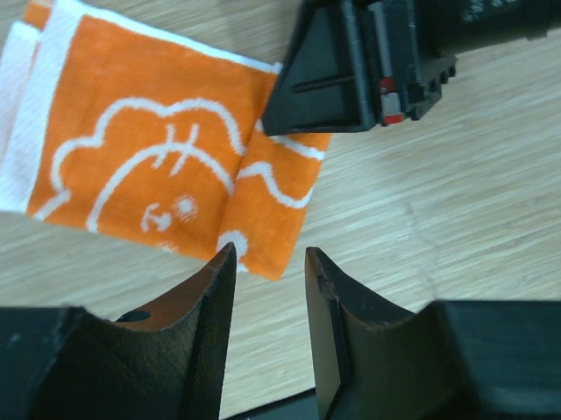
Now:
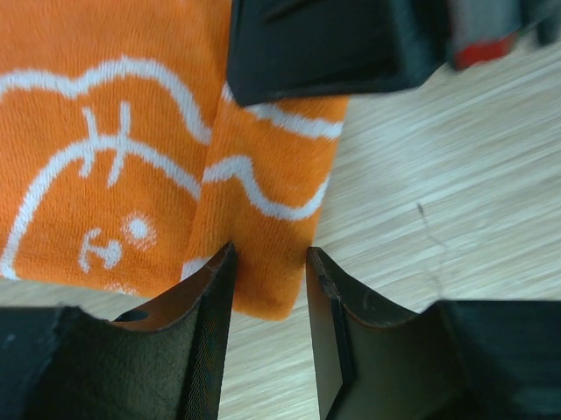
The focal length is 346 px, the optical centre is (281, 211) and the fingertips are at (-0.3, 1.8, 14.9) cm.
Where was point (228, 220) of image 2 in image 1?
[252, 203]
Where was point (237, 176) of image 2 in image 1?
[261, 174]
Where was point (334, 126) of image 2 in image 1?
[321, 153]
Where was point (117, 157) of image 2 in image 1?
[181, 157]
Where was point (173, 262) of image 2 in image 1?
[205, 232]
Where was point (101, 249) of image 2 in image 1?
[157, 218]
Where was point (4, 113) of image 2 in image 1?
[116, 121]
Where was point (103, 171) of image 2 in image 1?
[170, 165]
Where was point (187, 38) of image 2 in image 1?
[238, 92]
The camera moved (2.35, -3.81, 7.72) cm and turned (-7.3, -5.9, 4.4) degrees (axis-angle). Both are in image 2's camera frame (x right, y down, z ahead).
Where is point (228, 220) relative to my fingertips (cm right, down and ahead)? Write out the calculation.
Match in image 1: (252, 203)
Lens distortion: small
Corrected for the turn = (252, 203) rotated by (7.3, 5.9, -4.4) degrees = (285, 160)
Disparity in y = 160 - 220 = -60 px
Pixels from centre = 160 - 211 = -51 px
Depth = (focal length × move down - pixels from centre × move ahead) / disparity = (346 × (-3.81) - (-51) × 7.72) / (-60) = (-1318.26 - (-393.72)) / (-60) = -924.54 / (-60) = 15.4 cm
Right of the camera = (x - centre x) × depth / focal length = (228 - 281) × 15.4 / 346 = -2.4 cm
Down from the camera = (y - centre y) × depth / focal length = (220 - 211) × 15.4 / 346 = 0.4 cm
From the fingertips = (right, down, depth) - fingertips = (-2.4, 0.4, 15.4) - (-0.3, 1.8, 14.9) = (-2.1, -1.4, 0.5) cm
Between the fingers? maybe
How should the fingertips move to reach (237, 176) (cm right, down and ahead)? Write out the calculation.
Match in image 1: (261, 174)
Lens distortion: small
Corrected for the turn = (261, 174) rotated by (7.3, 5.9, -4.4) degrees = (292, 129)
Disparity in x = 292 - 237 = 55 px
Pixels from centre = 292 - 281 = 11 px
Depth = (focal length × move right - pixels from centre × move ahead) / disparity = (346 × 2.35 - 11 × 7.72) / 55 = (813.1 - 84.92) / 55 = 728.18 / 55 = 13.2 cm
Right of the camera = (x - centre x) × depth / focal length = (237 - 281) × 13.2 / 346 = -1.7 cm
Down from the camera = (y - centre y) × depth / focal length = (176 - 211) × 13.2 / 346 = -1.3 cm
From the fingertips = (right, down, depth) - fingertips = (-1.7, -1.3, 13.2) - (-0.3, 1.8, 14.9) = (-1.4, -3.1, -1.7) cm
Between the fingers? no
